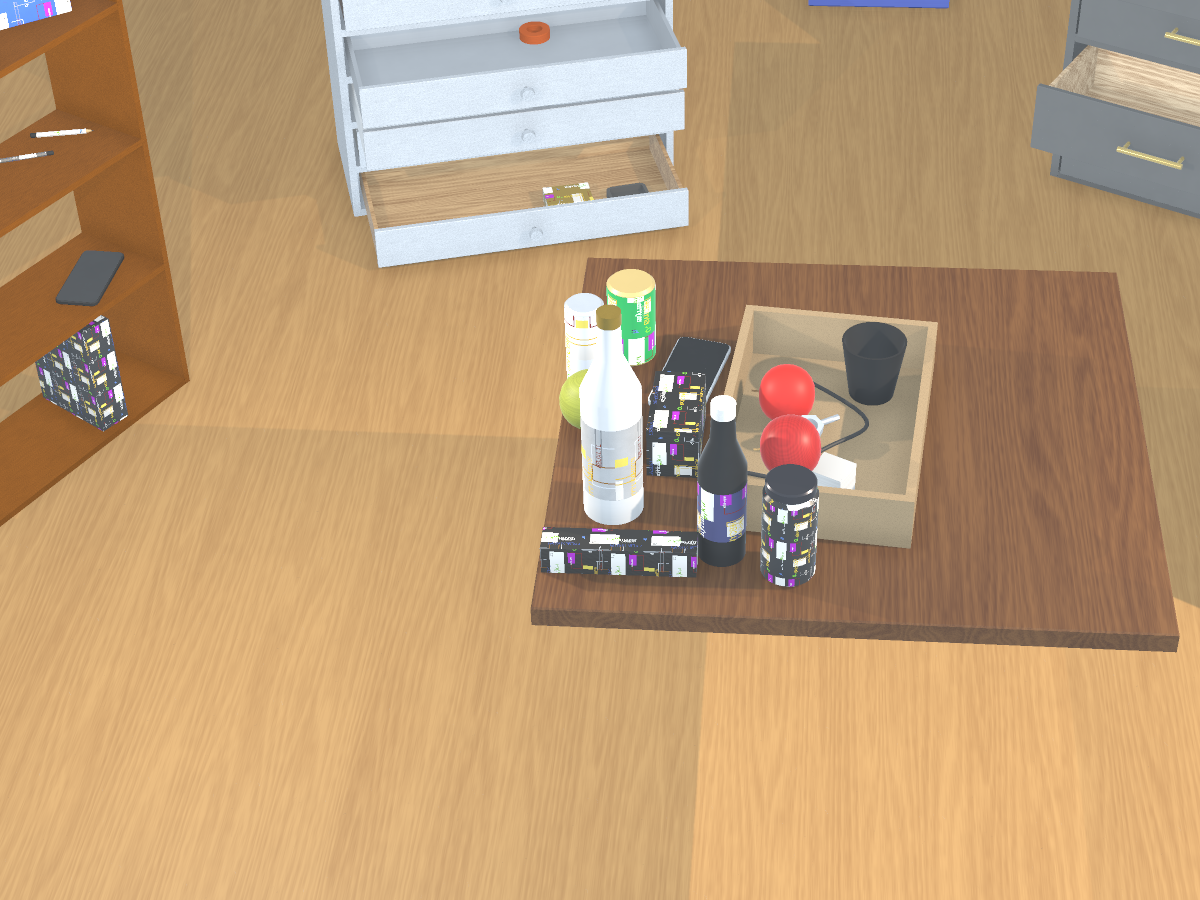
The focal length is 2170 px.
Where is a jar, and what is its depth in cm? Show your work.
Position in the image: (789, 525)
Edges: (787, 586), (791, 464)
Apparent size = √((791 - 787)² + (586 - 464)²) = 122 px
Actual size ≈ 15.4 cm
Distance from the camera = focal length × actual size / apparent size = 2170 × 15.4 / 122 = 273.9 cm
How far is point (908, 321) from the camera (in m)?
2.929
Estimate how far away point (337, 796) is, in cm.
321.4
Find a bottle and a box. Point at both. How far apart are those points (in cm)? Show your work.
Bottle: at (611, 428), depth ≈ 263.5 cm
Box: at (619, 552), depth ≈ 263.5 cm
Difference in the image plane ≈ 15.1 cm
Depth difference = 263.5 - 263.5 = 0.0 cm
Total distance = √(difference in the image plane² + depth difference²) = √(15.1² + 0.0²) = 15.1 cm
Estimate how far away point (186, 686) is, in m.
3.401
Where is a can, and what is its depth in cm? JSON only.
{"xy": [635, 313], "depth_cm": 293.1}
